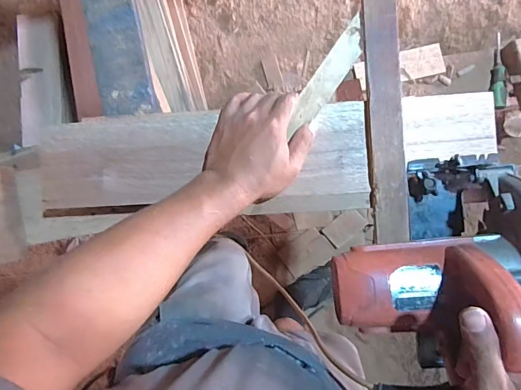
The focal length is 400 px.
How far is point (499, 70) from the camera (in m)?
0.995
